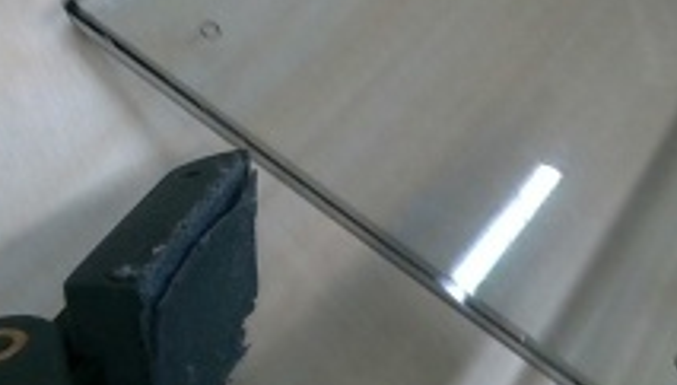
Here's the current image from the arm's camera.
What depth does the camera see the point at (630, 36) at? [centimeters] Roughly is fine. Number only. 16
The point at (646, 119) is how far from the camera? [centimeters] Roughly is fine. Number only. 16
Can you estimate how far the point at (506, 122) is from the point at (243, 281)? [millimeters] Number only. 73
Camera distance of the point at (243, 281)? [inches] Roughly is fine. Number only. 4
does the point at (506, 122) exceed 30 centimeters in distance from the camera Nope
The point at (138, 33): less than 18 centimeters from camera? Yep
